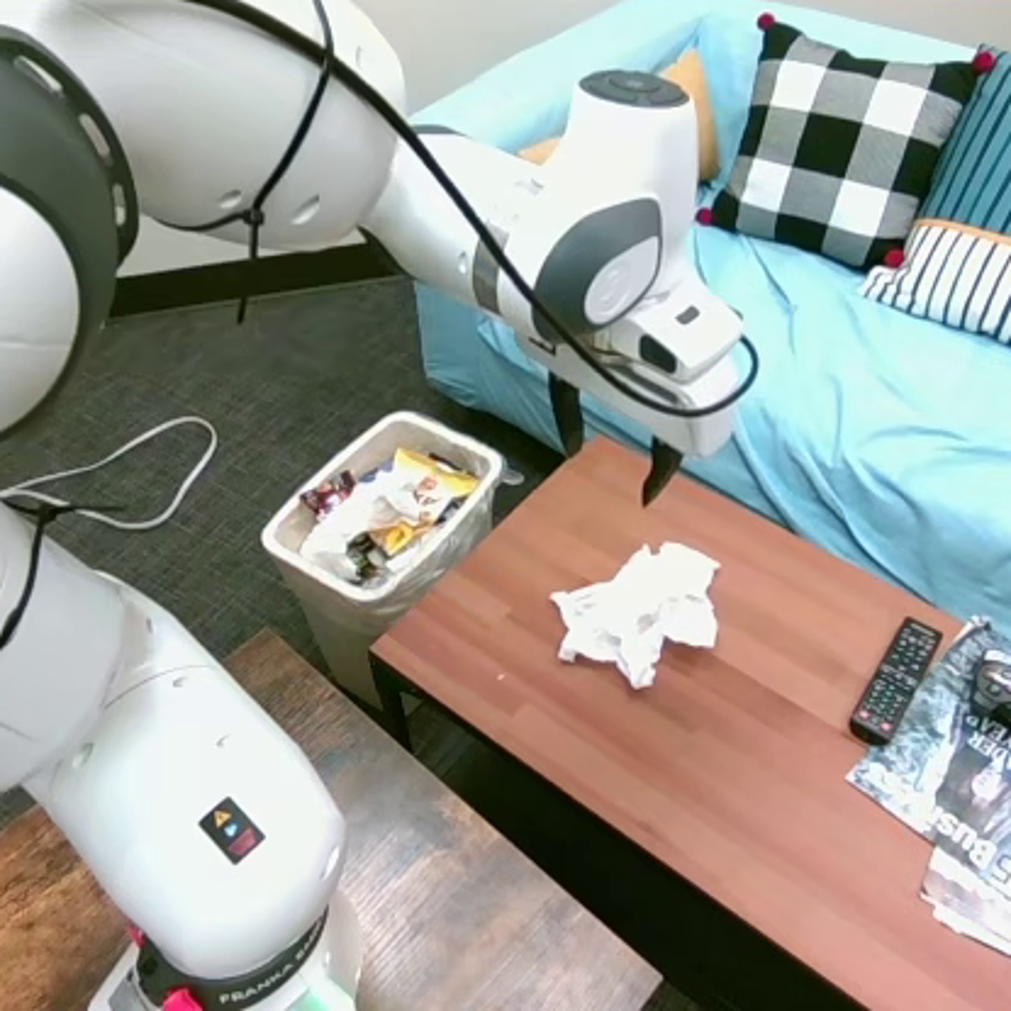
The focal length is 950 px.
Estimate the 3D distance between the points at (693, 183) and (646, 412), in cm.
18.0
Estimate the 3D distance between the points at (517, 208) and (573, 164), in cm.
4.3
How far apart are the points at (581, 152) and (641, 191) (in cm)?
4.4
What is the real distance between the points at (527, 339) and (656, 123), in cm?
25.4
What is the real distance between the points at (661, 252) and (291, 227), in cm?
28.6
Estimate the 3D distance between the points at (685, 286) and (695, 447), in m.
0.12
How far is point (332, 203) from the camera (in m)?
0.37
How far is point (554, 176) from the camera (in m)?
0.56
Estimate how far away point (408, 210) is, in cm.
58.6
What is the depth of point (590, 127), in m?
0.56
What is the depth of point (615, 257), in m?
0.55
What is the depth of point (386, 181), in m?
0.38
